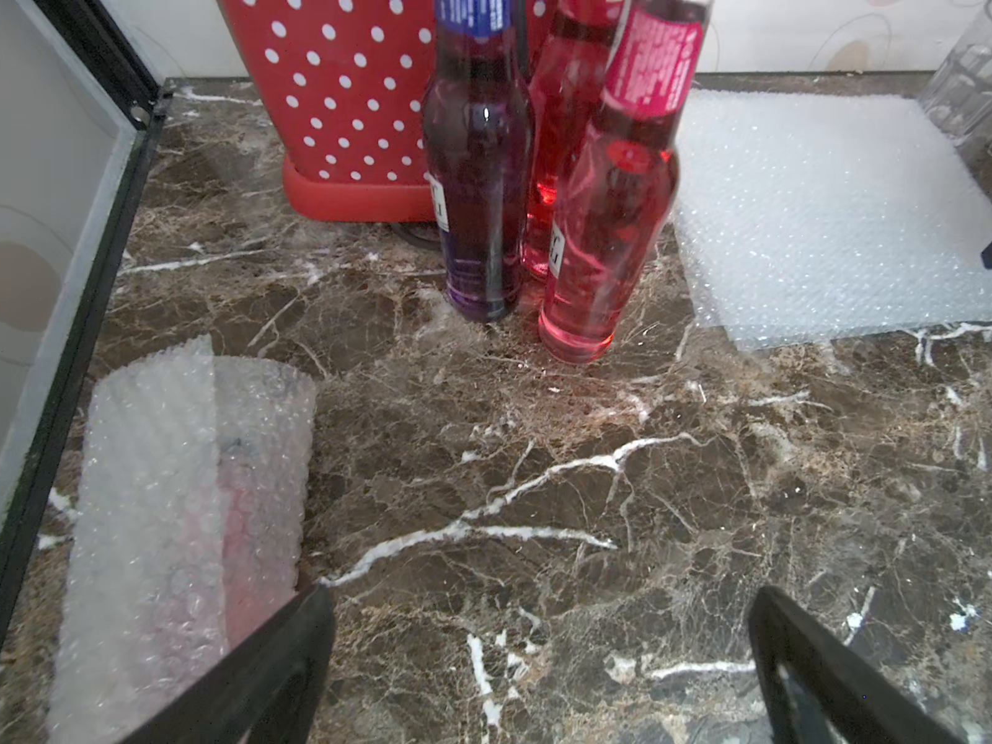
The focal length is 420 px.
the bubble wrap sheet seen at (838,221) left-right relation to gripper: right
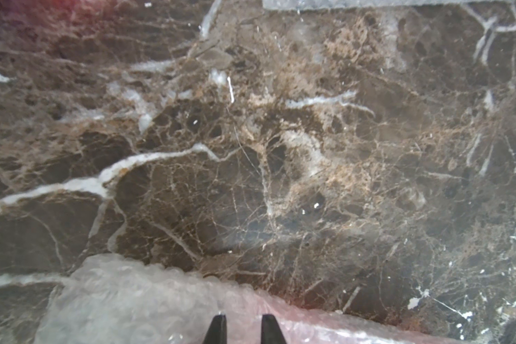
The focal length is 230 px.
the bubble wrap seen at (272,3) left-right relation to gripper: right
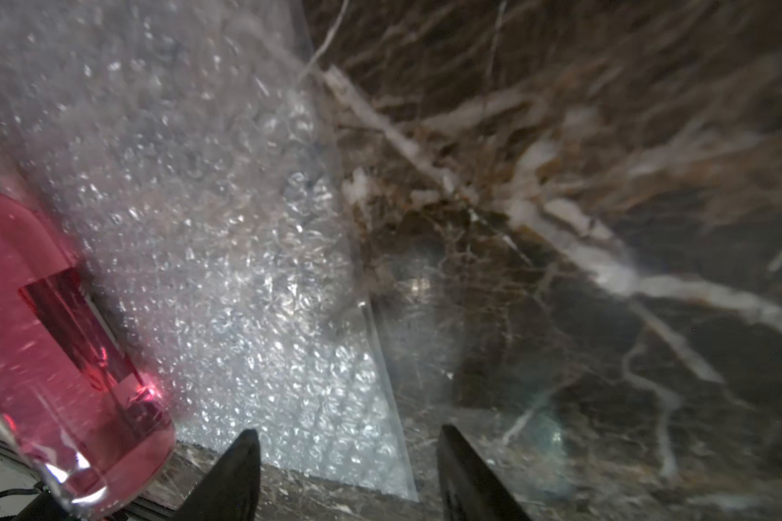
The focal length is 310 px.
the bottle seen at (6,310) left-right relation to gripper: left
